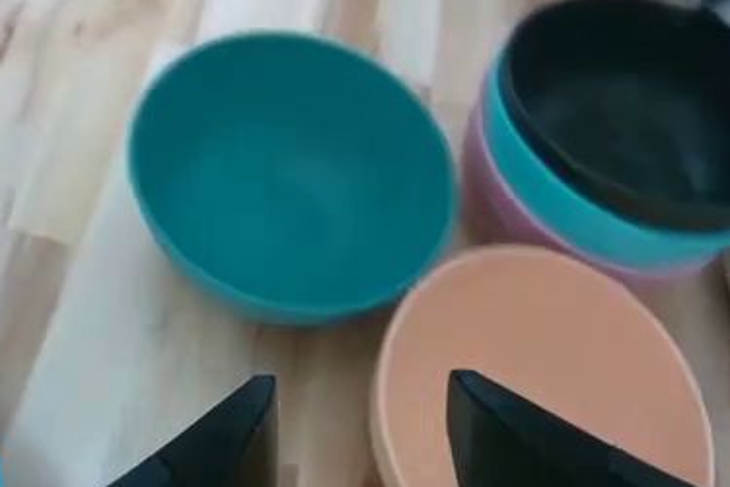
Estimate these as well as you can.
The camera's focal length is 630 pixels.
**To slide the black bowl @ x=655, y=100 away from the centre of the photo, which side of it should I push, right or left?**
left

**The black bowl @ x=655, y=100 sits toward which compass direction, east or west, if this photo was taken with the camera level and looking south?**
west

